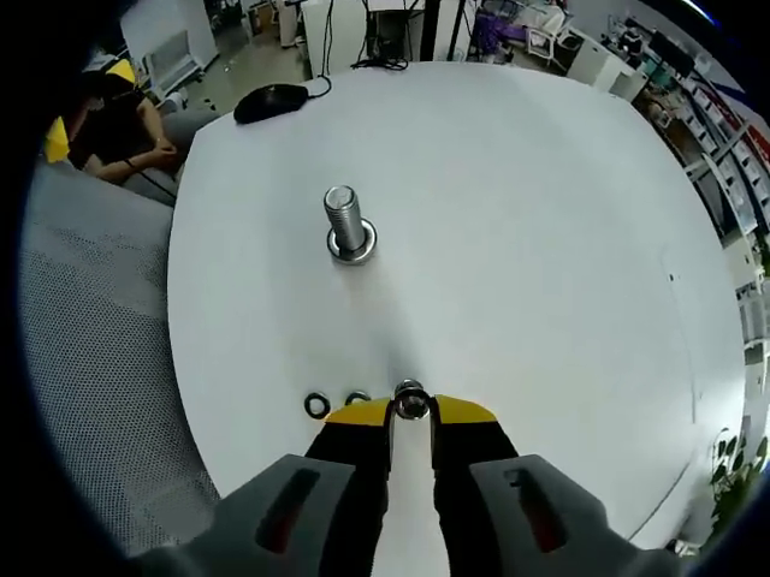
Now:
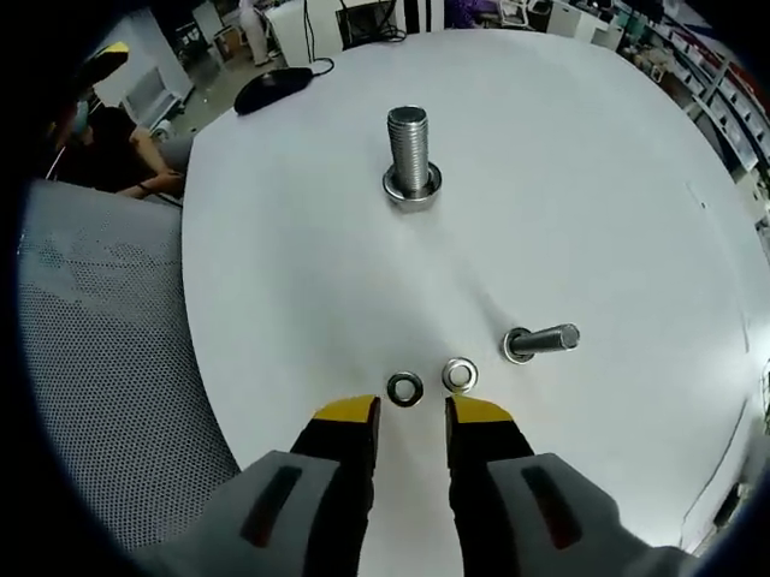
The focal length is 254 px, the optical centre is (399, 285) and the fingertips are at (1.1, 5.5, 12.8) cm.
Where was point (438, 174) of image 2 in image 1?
[374, 236]
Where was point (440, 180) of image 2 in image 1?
[378, 243]
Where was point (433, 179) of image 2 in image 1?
[369, 241]
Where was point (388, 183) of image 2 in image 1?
[331, 239]
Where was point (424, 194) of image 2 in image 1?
[358, 253]
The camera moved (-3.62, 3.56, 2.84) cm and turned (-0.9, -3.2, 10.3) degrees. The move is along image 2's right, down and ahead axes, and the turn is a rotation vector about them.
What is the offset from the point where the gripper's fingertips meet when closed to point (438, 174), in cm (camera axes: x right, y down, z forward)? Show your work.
In image 1: (374, 236)
Lens distortion: too large to triangulate
Estimated depth ~ 14.7 cm
Right of the camera ~ 2.5 cm
Down from the camera ~ -7.0 cm
From the fingertips = (right, down, depth) - fingertips = (2.5, -7.0, 14.7) - (1.1, 5.5, 12.8) = (1.4, -12.5, 1.9) cm
Between the fingers? no
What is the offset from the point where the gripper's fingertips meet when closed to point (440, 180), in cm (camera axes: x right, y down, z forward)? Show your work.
In image 1: (378, 243)
Lens distortion: too large to triangulate
Estimated depth ~ 14.8 cm
Right of the camera ~ 2.6 cm
Down from the camera ~ -6.6 cm
From the fingertips = (right, down, depth) - fingertips = (2.6, -6.6, 14.8) - (1.1, 5.5, 12.8) = (1.5, -12.1, 2.0) cm
Between the fingers? no
